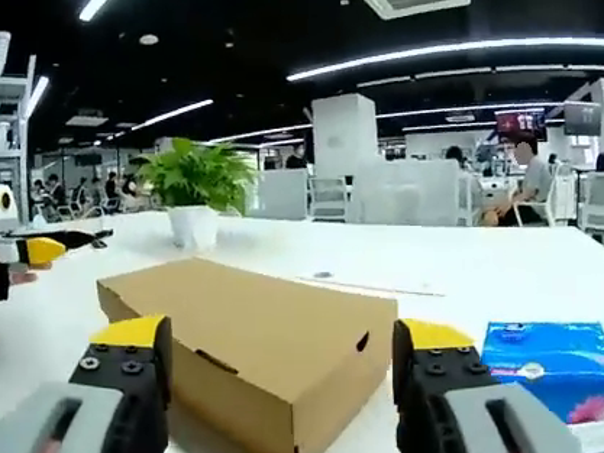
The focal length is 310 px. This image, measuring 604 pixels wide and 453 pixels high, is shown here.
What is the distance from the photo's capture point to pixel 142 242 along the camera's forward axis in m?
0.941

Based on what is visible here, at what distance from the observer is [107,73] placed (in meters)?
3.262

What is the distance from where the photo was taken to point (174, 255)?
79.4 cm

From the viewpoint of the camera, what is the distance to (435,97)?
5.302 meters

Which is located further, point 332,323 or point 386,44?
point 386,44

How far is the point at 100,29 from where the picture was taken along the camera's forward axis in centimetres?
223.6

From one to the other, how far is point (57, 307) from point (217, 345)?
0.403 metres

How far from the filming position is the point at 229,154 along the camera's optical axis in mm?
875

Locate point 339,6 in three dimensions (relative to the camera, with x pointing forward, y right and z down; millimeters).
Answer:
(2483, 442, -2190)

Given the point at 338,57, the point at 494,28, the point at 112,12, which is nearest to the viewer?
the point at 112,12

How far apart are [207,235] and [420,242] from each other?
24.66 inches

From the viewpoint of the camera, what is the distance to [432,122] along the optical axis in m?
5.475

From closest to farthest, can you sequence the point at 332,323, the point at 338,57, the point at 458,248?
the point at 332,323 → the point at 458,248 → the point at 338,57

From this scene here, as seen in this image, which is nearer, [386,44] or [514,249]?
[514,249]

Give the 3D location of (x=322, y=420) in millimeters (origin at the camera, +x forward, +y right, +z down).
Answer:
(172, 16, 129)

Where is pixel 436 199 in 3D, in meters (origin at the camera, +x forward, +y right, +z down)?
(1.097, 0.521, -0.092)

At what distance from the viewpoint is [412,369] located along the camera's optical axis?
0.262 ft

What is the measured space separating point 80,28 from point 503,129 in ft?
15.745

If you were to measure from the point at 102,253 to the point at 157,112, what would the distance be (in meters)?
5.267

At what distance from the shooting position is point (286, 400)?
0.145 metres

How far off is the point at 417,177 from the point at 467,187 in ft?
5.297

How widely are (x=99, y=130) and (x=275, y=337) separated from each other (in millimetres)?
6247
